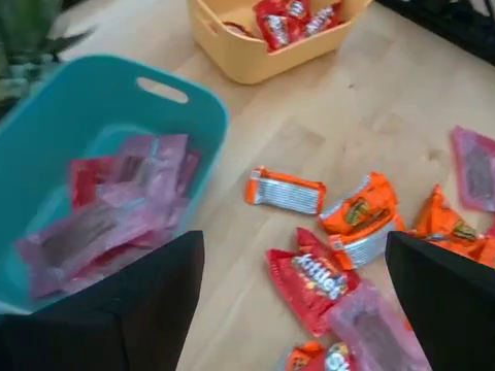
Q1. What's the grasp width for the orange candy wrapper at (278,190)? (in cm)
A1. 3.1 cm

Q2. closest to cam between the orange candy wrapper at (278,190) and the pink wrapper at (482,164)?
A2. the orange candy wrapper

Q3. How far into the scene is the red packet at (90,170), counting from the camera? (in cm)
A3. 30.2 cm

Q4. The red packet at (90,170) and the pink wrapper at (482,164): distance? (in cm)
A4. 42.6 cm

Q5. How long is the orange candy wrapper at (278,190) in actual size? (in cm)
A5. 7.7 cm

